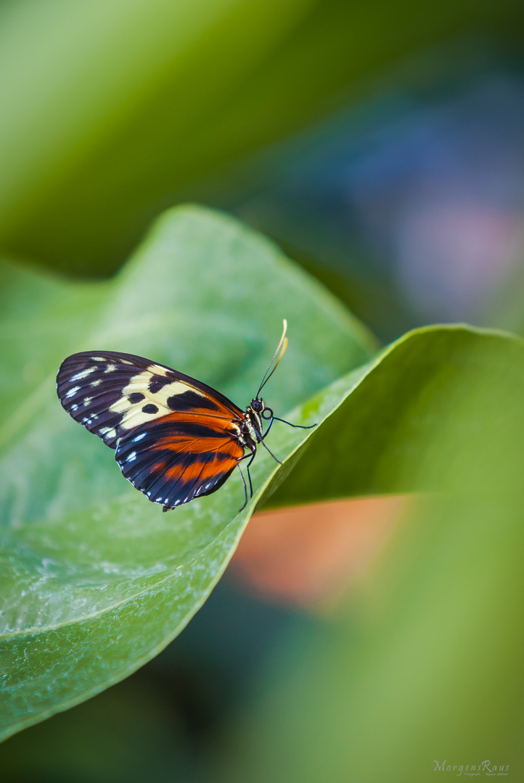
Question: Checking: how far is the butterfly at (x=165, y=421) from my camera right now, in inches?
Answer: around 6.1 in

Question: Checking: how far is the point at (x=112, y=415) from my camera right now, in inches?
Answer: around 5.9 in

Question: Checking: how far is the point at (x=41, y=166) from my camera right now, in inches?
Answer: around 5.7 in

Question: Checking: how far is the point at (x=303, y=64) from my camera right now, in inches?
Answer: around 6.9 in

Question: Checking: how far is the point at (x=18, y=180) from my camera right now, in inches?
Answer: around 5.7 in

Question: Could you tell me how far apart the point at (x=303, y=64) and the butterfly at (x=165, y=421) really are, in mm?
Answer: around 87 mm

